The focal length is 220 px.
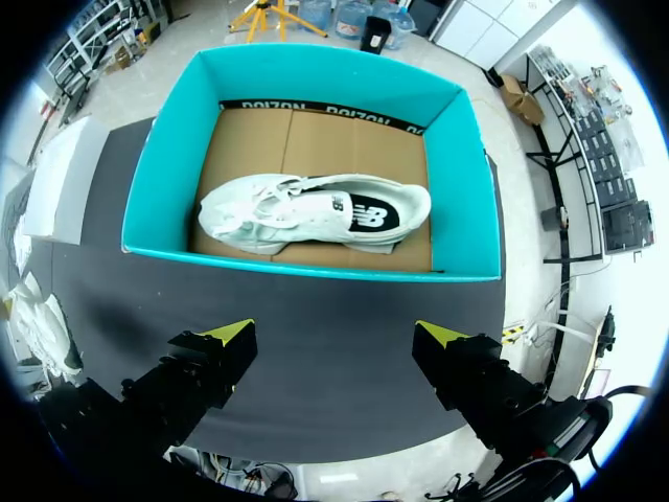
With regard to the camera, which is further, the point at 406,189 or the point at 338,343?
the point at 338,343

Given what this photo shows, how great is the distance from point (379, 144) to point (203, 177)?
305mm

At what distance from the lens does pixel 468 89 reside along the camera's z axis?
1.445 m

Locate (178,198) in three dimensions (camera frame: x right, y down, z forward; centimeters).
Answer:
(-21.6, -6.6, 24.2)

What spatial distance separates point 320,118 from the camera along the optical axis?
1.126ft

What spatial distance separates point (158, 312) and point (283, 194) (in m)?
0.296

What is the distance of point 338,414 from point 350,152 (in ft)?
1.477

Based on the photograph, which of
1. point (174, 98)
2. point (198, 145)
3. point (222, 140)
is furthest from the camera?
point (222, 140)

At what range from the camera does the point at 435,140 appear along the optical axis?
33.2cm

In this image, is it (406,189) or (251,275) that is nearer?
(406,189)

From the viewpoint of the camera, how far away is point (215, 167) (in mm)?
307

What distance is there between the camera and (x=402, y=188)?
0.251 metres

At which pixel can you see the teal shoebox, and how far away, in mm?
(315, 272), 168 mm

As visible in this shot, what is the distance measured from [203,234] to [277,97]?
0.254m

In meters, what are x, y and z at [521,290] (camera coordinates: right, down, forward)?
(1.493, 0.352, 1.298)

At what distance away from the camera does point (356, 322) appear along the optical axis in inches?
12.79

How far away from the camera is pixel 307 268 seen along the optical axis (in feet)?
0.563

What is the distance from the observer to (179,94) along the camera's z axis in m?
0.172
